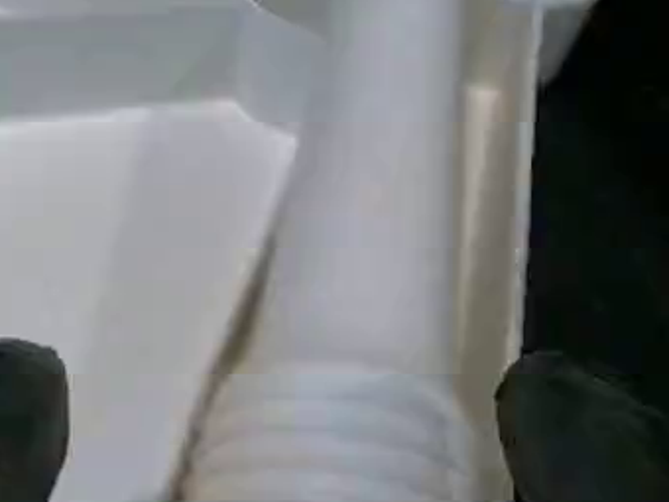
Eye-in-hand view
Q1. Estimate the camera's range to the spot at column 536, row 459. Tell me briefly.
A1. Maybe 3.6 inches.

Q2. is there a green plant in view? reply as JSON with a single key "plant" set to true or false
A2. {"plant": false}

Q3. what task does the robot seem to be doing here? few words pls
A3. handling a white tube-like part

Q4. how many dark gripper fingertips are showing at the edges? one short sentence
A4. There are two dark gripper fingertips showing.

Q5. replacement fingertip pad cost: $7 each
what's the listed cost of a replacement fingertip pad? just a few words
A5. $7 each

